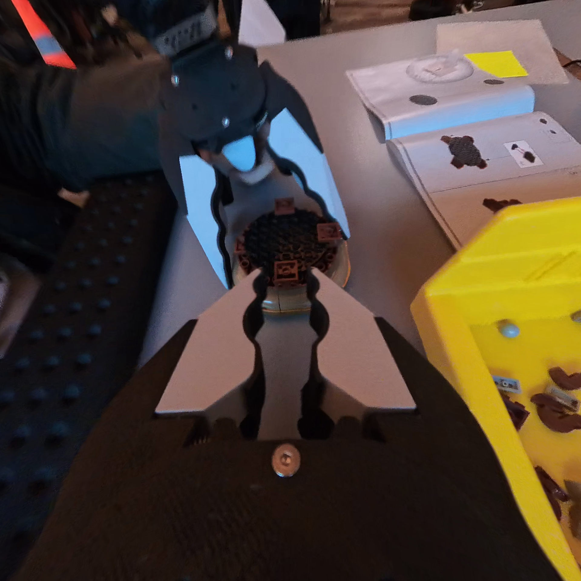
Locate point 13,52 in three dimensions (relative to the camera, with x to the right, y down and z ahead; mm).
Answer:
(-1717, -1475, 1509)

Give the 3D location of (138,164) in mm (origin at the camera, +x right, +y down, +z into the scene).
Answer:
(-163, -136, 262)

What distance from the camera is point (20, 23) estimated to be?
133.3 centimetres

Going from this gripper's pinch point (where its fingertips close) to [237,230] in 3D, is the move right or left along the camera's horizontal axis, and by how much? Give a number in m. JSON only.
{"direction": "left", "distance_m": 0.052}

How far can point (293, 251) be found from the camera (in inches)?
7.09

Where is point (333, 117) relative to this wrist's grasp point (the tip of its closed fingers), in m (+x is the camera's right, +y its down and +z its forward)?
(0.059, -0.217, 0.171)

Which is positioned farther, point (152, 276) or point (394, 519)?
point (152, 276)

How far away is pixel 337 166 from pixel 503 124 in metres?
0.193

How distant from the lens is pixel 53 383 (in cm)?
16.3

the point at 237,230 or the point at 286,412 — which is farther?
the point at 237,230

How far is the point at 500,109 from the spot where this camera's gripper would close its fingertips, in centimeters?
34.4

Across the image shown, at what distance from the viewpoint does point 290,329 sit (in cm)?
18.9

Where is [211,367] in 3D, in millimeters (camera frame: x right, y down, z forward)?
(-24, 24, 75)

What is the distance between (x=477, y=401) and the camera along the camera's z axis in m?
0.111

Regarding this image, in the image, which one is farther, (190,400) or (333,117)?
(333,117)

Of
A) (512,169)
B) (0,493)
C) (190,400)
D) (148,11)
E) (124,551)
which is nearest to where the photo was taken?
(124,551)

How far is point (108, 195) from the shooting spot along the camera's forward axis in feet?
0.841

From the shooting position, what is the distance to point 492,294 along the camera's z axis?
5.56 inches

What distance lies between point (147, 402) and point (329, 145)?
0.321 m

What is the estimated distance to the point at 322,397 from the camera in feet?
0.237

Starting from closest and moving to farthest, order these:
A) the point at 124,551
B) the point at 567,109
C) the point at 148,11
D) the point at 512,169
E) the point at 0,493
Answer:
the point at 124,551
the point at 148,11
the point at 0,493
the point at 512,169
the point at 567,109

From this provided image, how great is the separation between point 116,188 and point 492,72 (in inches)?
20.08

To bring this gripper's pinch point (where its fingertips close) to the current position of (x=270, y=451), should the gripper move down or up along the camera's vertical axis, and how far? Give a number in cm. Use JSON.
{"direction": "down", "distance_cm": 4.7}

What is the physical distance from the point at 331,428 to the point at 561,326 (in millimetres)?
173

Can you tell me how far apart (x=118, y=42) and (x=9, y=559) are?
391.9cm

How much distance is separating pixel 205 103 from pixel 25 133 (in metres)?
0.247

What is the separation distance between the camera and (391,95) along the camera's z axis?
33.2 centimetres
